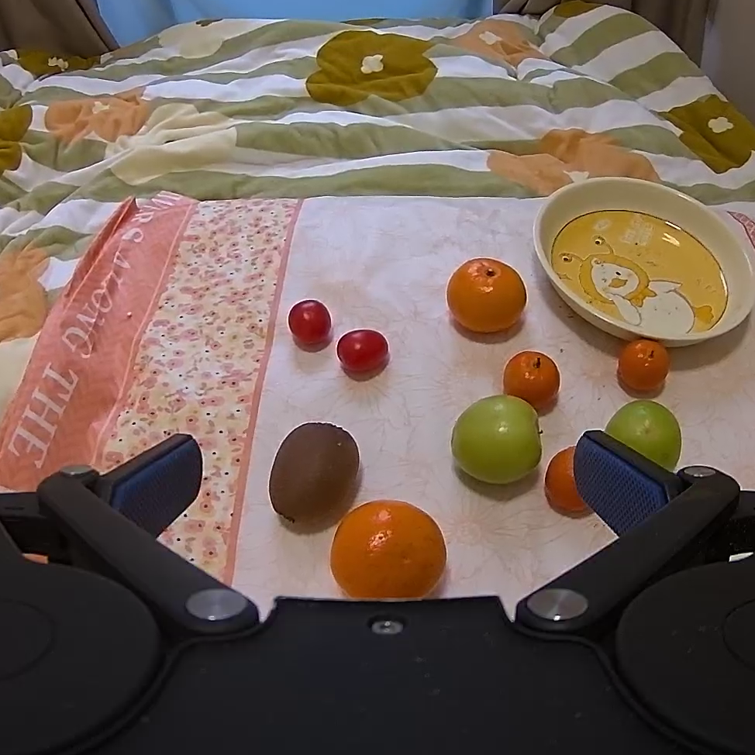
breadth of the kiwi: 5.3 centimetres.
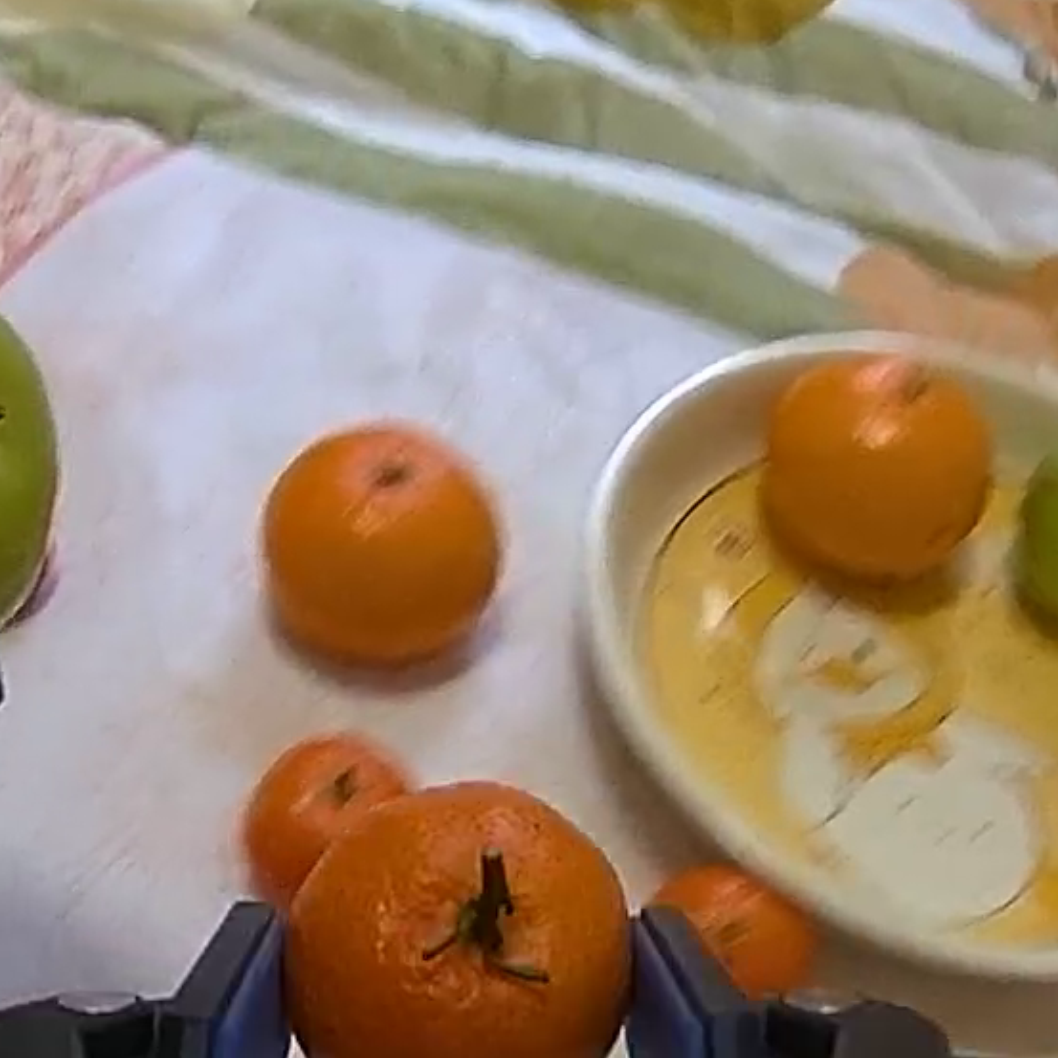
breadth of the larger orange: 5.6 centimetres.
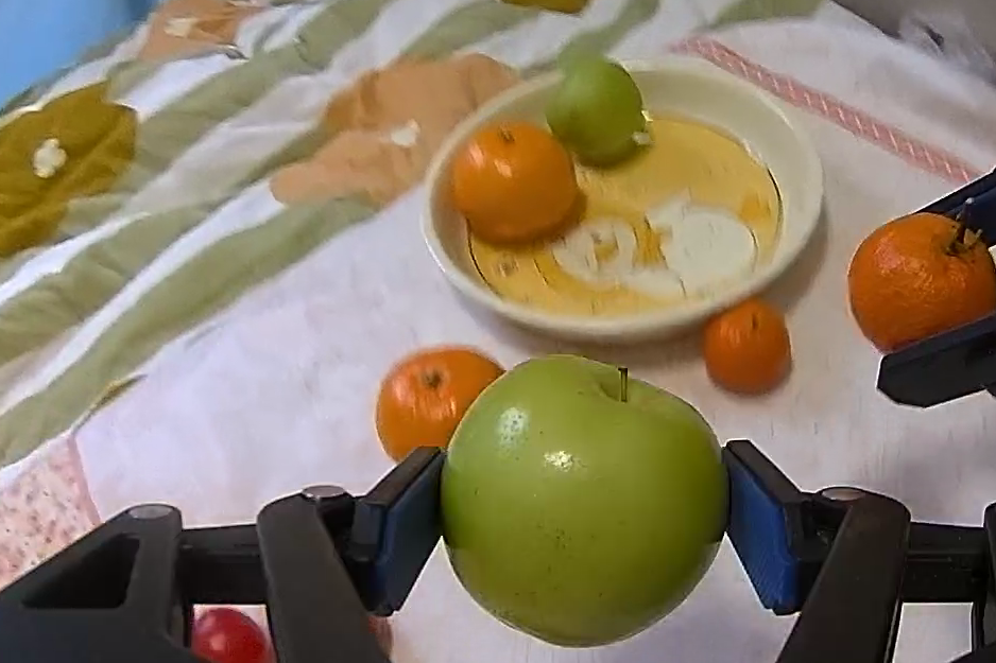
breadth of the big green apple seen at x=583, y=503: 4.9 centimetres.
